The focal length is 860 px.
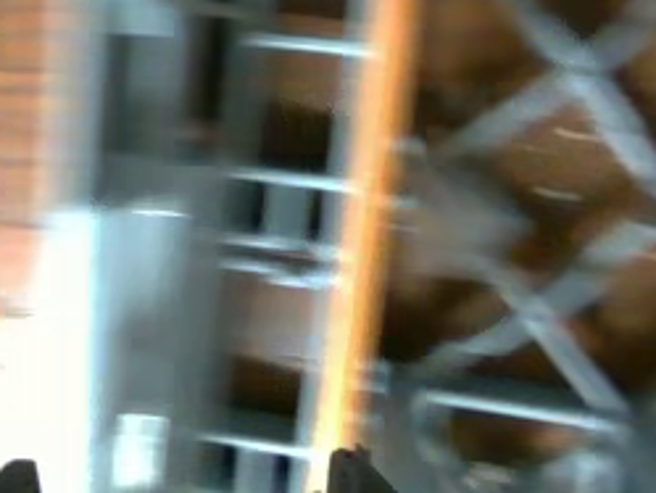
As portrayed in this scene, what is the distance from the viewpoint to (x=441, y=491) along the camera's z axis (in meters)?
0.216

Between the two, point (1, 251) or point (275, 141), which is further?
point (1, 251)

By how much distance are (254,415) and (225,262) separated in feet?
0.137

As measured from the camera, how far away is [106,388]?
0.136 meters

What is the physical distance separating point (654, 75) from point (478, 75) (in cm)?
3.8

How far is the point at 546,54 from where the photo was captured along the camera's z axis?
7.78 inches

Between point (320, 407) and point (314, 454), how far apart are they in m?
0.012

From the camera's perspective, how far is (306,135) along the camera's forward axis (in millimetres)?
201

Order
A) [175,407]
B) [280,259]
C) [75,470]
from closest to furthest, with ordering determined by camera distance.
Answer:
[75,470] → [175,407] → [280,259]

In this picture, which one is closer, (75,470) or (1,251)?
(75,470)

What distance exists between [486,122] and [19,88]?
117 millimetres

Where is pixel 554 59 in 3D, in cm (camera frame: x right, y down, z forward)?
(4.8, -4.1, 19.7)

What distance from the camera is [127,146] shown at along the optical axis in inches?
5.12

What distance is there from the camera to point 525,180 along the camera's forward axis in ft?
0.689

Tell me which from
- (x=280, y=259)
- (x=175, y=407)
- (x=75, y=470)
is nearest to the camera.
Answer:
(x=75, y=470)

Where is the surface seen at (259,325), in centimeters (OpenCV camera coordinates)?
(-1.8, 2.0, 21.5)

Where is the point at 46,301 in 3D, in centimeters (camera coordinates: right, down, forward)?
(-7.7, 1.5, 22.6)

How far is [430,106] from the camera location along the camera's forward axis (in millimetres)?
205

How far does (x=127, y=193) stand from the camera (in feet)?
0.435

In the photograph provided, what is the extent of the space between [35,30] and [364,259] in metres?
0.102

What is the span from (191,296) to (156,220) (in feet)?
0.119

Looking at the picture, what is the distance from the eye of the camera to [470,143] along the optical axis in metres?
0.206

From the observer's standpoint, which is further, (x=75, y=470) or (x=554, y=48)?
(x=554, y=48)
